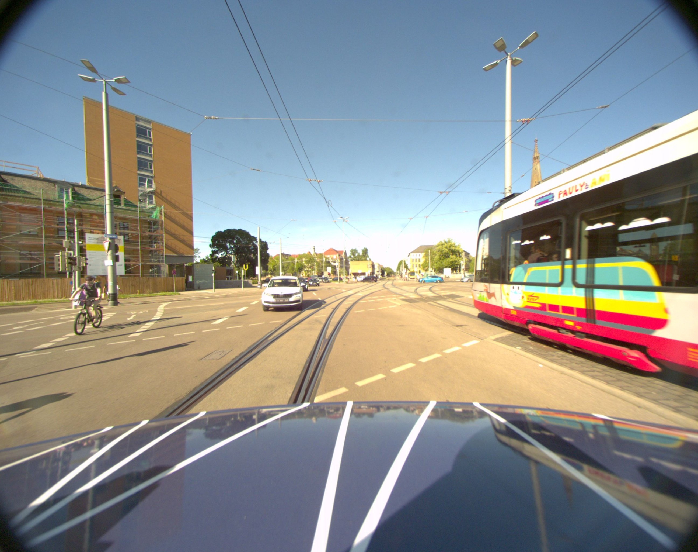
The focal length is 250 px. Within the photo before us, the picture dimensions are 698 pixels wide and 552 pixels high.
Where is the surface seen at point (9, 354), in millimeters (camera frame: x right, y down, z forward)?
(-8743, 1938, 6289)

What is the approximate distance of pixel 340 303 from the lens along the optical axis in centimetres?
1529

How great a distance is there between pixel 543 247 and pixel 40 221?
4485cm

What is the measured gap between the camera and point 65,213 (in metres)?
28.6

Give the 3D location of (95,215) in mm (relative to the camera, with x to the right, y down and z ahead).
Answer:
(-31008, -7676, 29829)

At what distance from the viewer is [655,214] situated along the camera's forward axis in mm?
4542

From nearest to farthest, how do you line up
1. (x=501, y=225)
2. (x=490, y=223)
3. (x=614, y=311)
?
(x=614, y=311) < (x=501, y=225) < (x=490, y=223)

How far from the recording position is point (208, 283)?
4173 centimetres

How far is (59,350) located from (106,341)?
904 mm

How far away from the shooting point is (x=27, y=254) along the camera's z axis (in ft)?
100

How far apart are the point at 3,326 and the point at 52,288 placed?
20787mm

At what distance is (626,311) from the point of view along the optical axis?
3.31 m

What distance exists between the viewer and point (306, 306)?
46.7 ft

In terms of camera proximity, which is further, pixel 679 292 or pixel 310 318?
pixel 310 318

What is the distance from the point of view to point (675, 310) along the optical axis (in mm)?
2820

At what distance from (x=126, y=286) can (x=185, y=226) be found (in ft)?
123

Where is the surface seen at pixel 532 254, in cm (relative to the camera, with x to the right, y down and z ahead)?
(408, -53, 550)

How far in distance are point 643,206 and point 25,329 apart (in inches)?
690

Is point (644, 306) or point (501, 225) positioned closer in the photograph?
point (644, 306)

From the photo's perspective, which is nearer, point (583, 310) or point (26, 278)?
point (583, 310)

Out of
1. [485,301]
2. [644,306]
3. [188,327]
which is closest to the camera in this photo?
[644,306]

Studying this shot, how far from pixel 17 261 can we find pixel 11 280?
5288 millimetres

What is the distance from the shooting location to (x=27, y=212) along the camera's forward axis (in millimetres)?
26736
